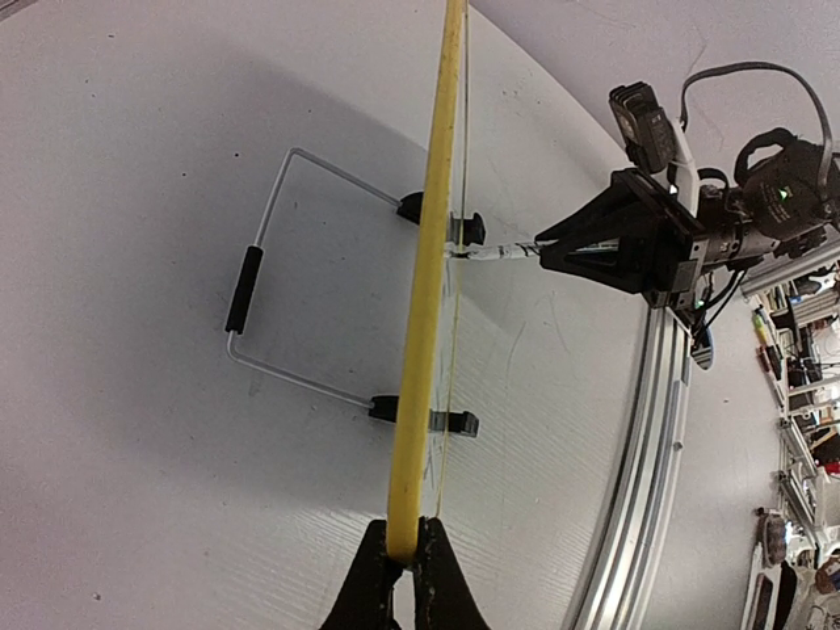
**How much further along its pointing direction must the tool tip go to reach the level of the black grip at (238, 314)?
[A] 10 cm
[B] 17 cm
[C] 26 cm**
B

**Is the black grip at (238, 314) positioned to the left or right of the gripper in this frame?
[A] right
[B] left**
B

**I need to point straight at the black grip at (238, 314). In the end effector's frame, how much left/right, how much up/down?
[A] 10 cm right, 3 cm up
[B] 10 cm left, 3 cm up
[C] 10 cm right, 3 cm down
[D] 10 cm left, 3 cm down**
D

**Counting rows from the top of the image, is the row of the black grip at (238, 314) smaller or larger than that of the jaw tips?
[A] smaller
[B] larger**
A

